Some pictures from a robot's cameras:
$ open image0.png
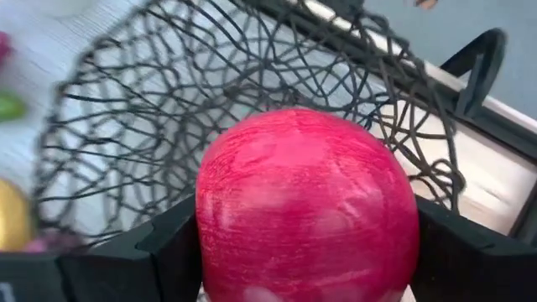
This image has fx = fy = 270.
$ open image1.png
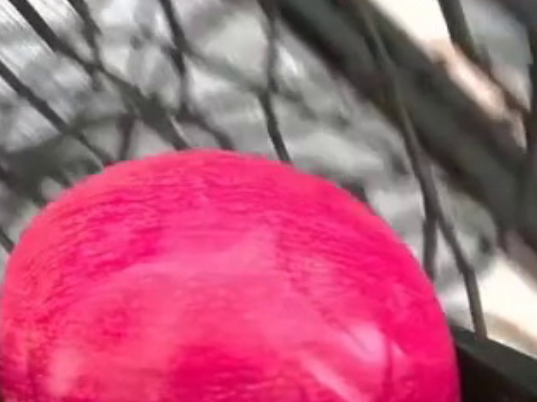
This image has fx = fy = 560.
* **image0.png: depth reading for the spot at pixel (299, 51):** 31.1 cm.
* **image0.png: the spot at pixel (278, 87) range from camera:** 30.9 cm.
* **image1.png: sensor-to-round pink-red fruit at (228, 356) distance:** 6.7 cm.
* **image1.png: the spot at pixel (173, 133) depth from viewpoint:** 20.4 cm.
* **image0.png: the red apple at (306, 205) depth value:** 6.8 cm.
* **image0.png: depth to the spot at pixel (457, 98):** 29.3 cm.
